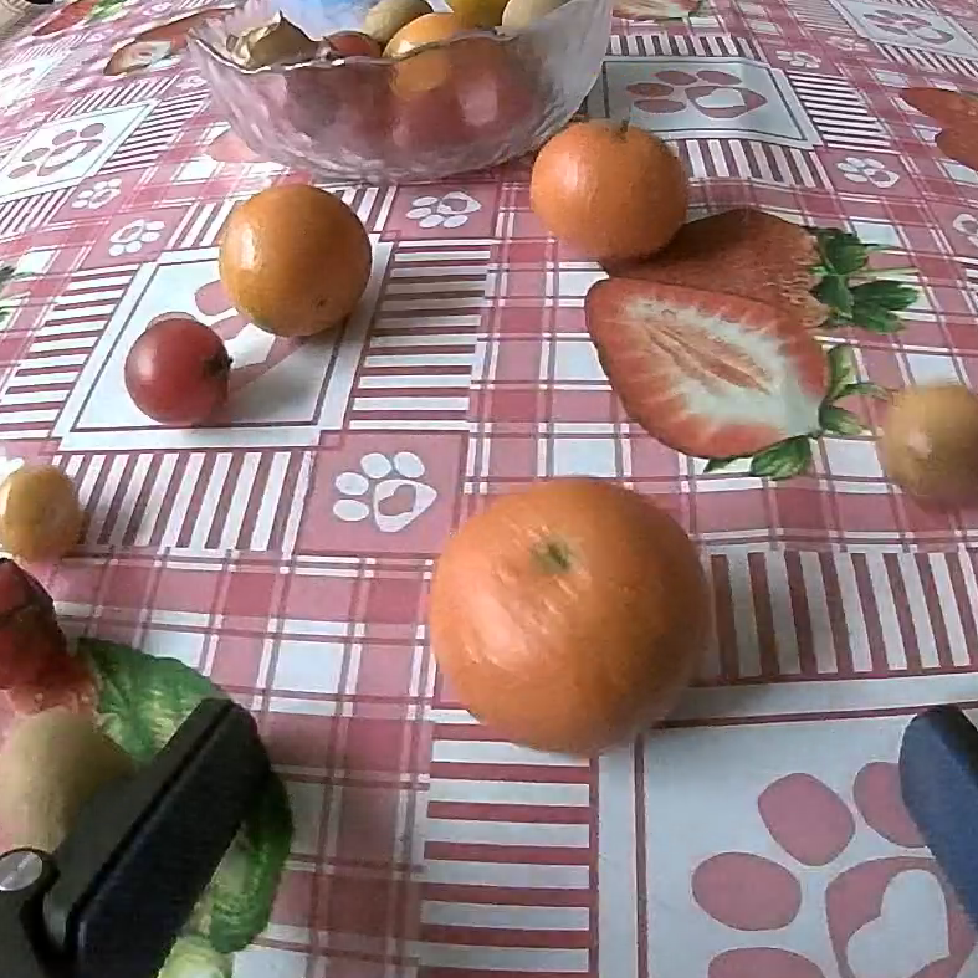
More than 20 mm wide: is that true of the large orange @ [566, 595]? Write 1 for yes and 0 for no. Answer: 1
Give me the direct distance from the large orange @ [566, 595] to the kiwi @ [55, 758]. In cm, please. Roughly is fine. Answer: 8 cm
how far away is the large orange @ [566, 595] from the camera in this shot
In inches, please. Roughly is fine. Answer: 4 in
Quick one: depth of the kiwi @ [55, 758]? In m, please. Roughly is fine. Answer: 0.09 m
